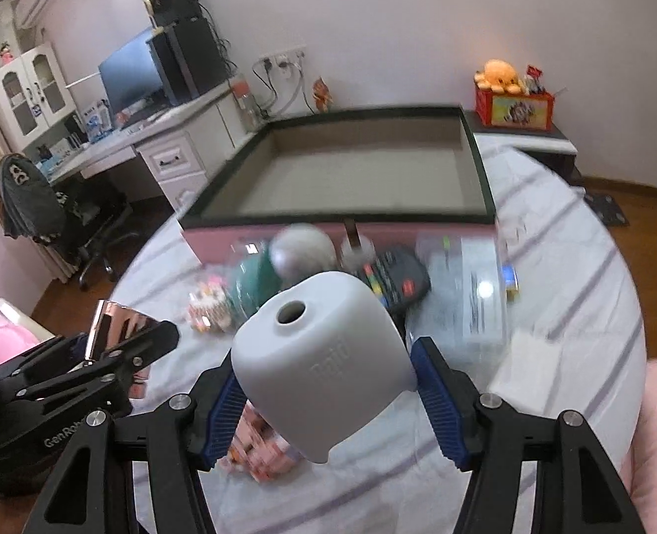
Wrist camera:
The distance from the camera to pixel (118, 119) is 151.3 cm.
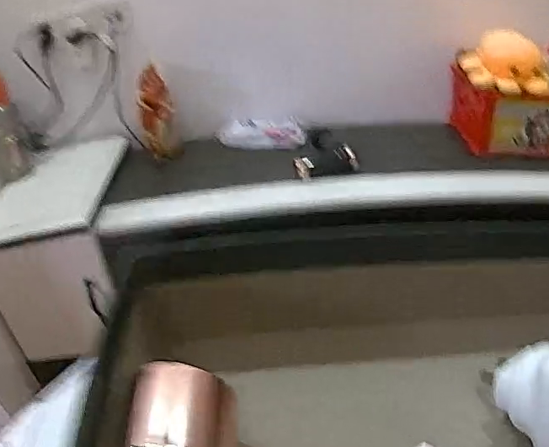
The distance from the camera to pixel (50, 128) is 124.0 cm.
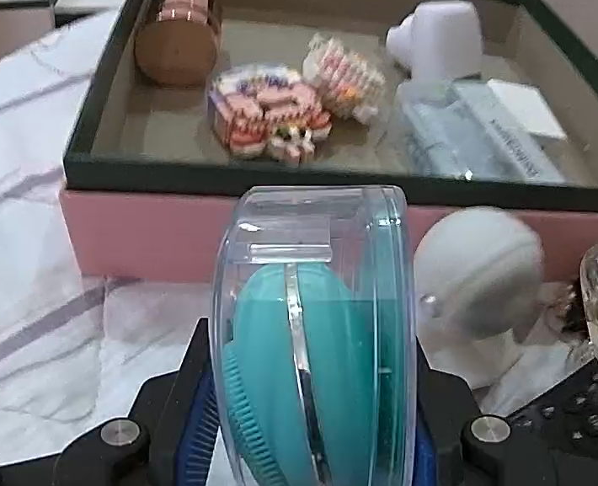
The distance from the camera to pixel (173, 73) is 26.1 cm.
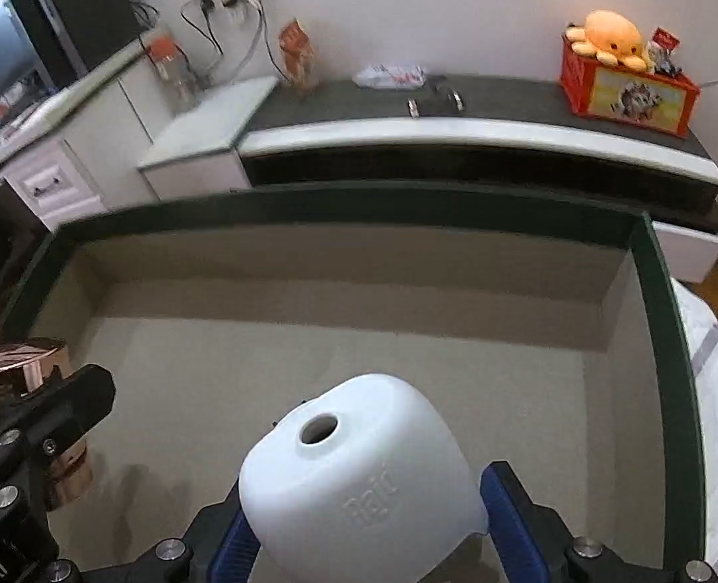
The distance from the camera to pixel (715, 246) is 76.3 cm.
